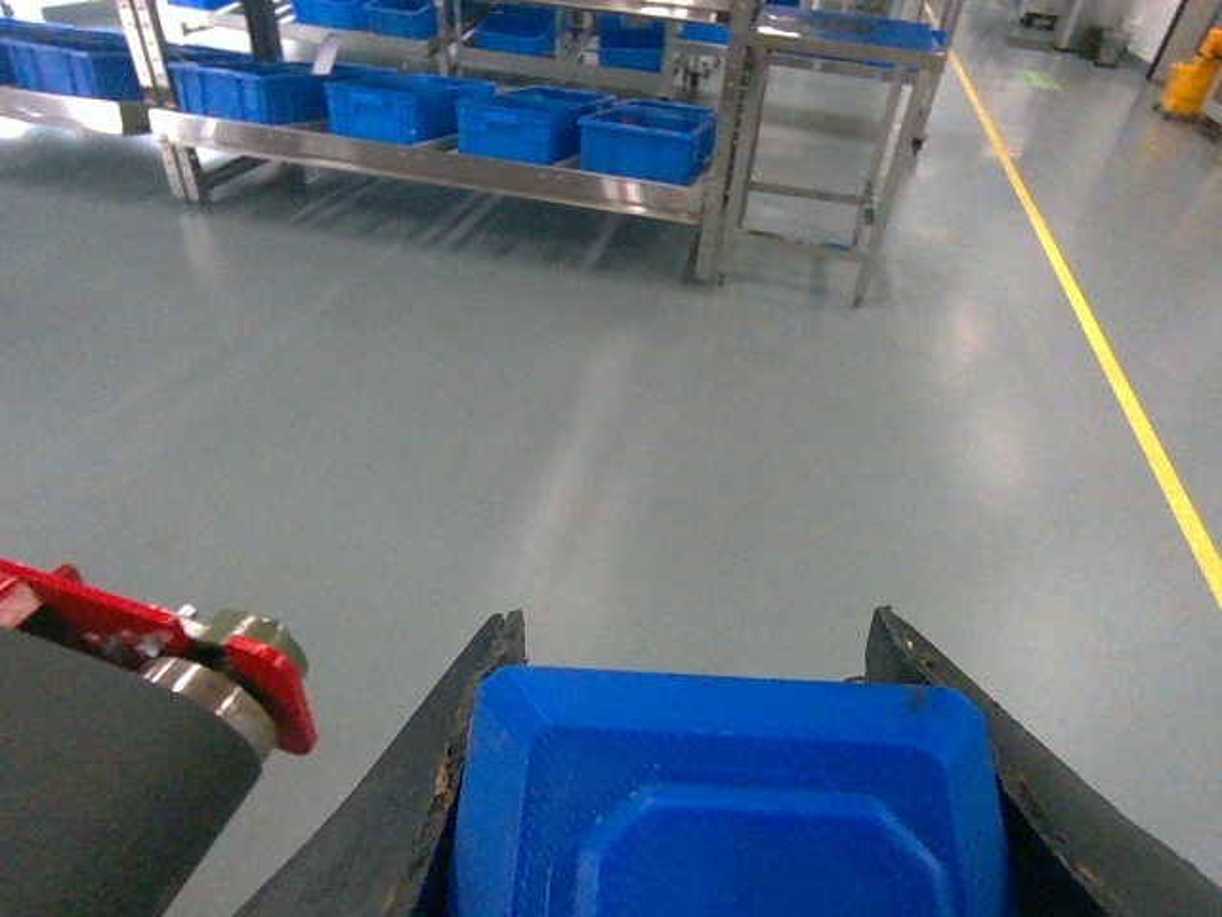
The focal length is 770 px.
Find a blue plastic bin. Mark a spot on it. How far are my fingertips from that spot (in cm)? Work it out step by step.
Where the fingertips would meet: at (692, 651), depth ≈ 10.0 cm
Blue plastic bin: at (655, 142), depth ≈ 229.3 cm
Ahead = object depth - fingertip depth = 229.3 - 10.0 = 219.3 cm
Right of the fingertips ≈ 8.3 cm
Down from the fingertips ≈ -102.6 cm
Straight-line distance = √(ahead² + right² + down²) = √(219.3² + 8.3² + (-102.6)²) = 242.3 cm
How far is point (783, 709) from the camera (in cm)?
6.7
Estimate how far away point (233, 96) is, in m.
2.469
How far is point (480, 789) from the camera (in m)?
0.069
